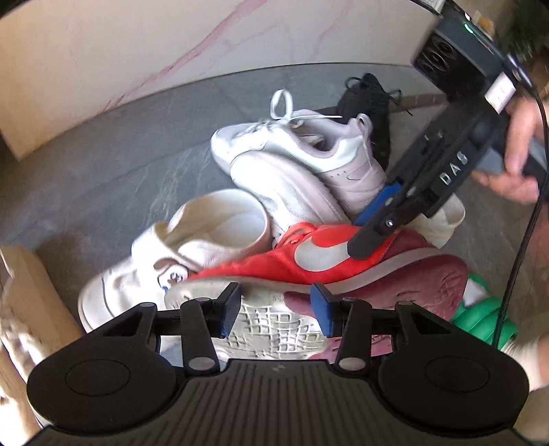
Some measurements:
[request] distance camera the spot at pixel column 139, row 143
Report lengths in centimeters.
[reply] ~37.0cm
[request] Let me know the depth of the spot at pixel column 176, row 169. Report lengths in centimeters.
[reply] ~35.8cm
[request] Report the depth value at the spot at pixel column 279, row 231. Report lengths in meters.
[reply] ~0.254m
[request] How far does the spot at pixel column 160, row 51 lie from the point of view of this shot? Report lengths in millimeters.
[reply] ~365mm
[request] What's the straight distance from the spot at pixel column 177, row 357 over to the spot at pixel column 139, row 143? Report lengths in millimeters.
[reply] ~338mm
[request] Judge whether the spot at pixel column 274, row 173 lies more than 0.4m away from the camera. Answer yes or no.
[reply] no
